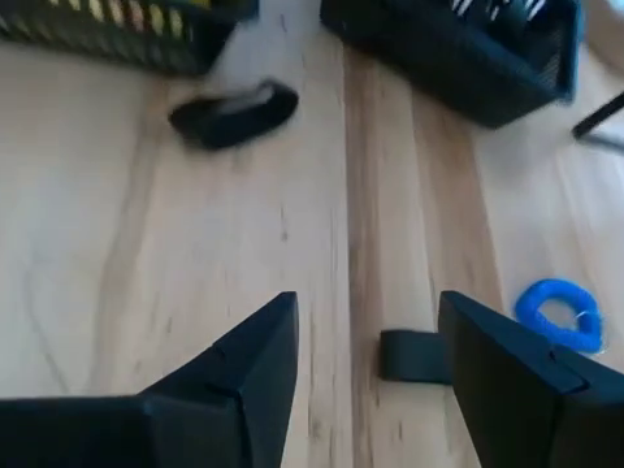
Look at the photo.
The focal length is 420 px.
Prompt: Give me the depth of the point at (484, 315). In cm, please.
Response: Looks like 8.6 cm.

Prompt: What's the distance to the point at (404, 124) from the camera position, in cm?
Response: That's 24.1 cm.

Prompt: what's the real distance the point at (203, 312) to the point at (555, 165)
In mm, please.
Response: Somewhere around 247 mm.

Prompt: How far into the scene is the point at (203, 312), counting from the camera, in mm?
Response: 163 mm, roughly.

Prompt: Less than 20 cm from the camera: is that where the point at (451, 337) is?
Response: yes

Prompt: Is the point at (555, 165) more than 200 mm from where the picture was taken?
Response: yes

